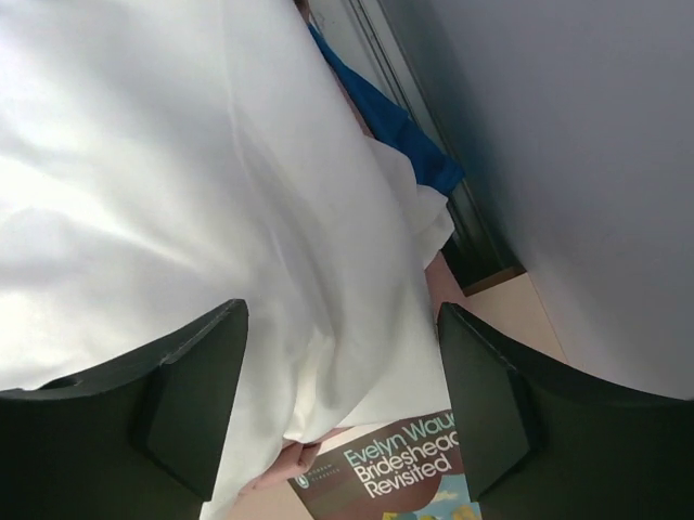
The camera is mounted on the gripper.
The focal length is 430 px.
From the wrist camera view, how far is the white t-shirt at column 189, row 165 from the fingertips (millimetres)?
I'd put it at 72 mm.

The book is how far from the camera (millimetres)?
Around 219 mm.

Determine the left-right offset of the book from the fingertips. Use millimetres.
My estimate is 29 mm right.

